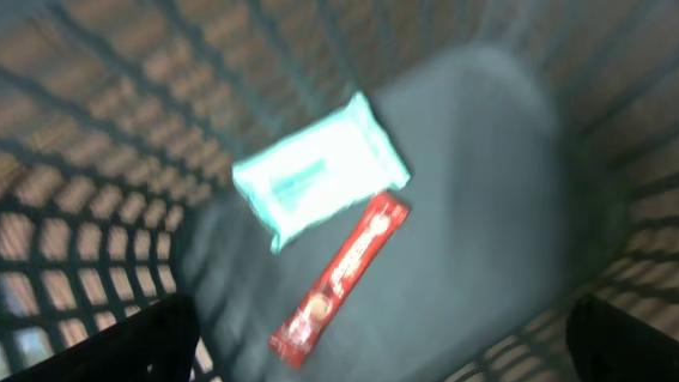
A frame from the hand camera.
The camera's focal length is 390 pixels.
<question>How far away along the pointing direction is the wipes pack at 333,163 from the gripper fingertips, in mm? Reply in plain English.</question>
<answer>In the pointing direction, the distance still to close between the jaws and the wipes pack at 333,163 is 224 millimeters.</answer>
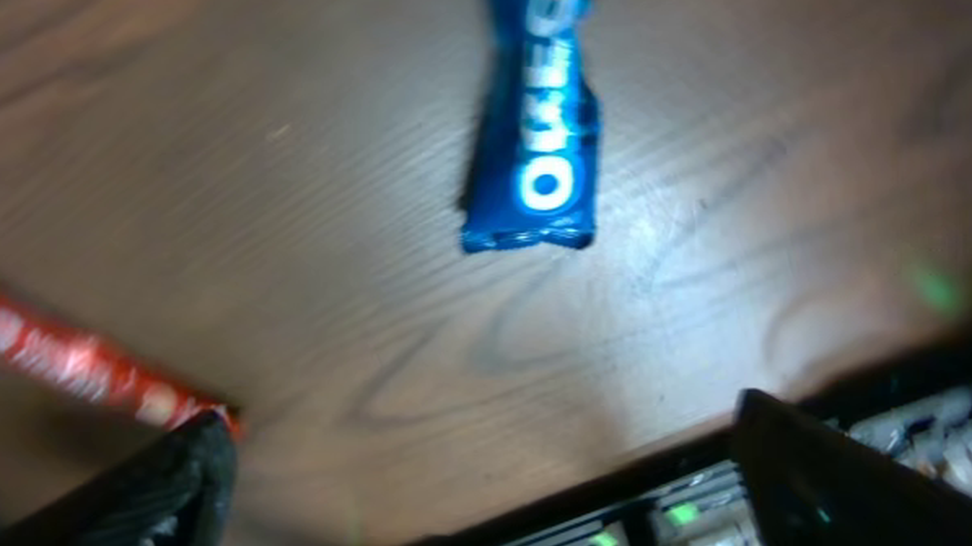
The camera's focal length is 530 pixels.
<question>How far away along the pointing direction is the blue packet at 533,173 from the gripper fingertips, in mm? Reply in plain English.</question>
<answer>In the pointing direction, the distance still to close between the jaws and the blue packet at 533,173 is 119 millimeters.</answer>
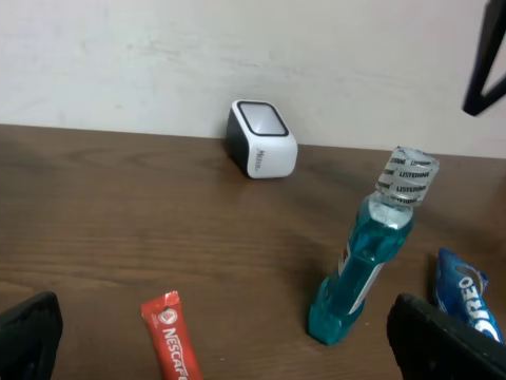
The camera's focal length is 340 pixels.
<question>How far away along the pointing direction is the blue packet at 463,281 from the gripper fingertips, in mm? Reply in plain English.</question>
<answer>In the pointing direction, the distance still to close between the jaws and the blue packet at 463,281 is 191 millimeters.</answer>
